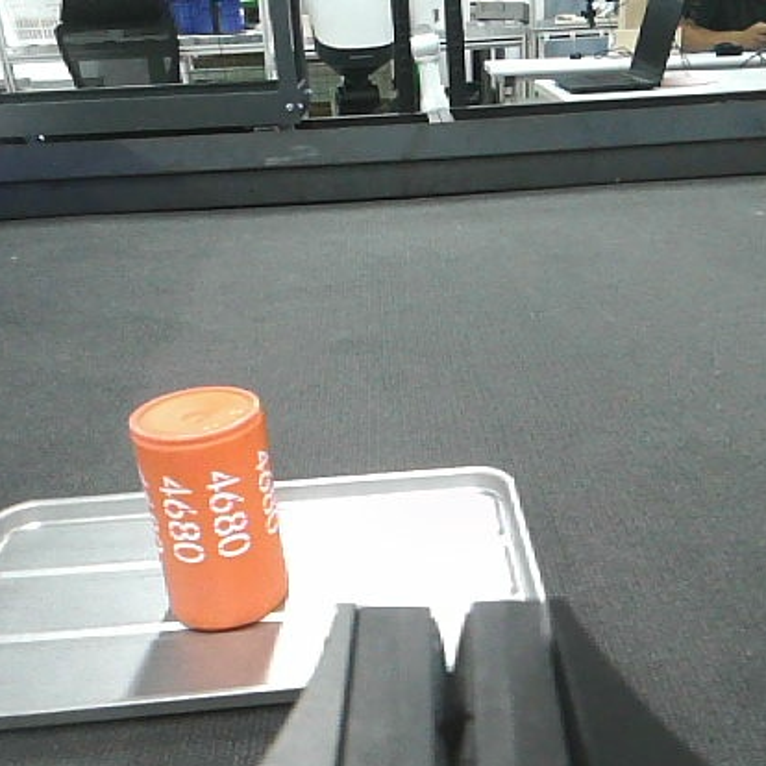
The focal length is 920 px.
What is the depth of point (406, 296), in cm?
69.8
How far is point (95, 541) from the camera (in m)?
0.401
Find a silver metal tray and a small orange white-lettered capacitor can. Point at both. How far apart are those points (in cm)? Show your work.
Silver metal tray: pixel (47, 628), depth ≈ 34.8 cm
Small orange white-lettered capacitor can: pixel (204, 457), depth ≈ 31.4 cm
Offset across the image ≈ 9.4 cm
Depth offset = 34.8 - 31.4 = 3.4 cm
Distance = √(offset across the image² + depth offset²) = √(9.4² + 3.4²) = 10.0 cm
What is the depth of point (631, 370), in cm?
54.4
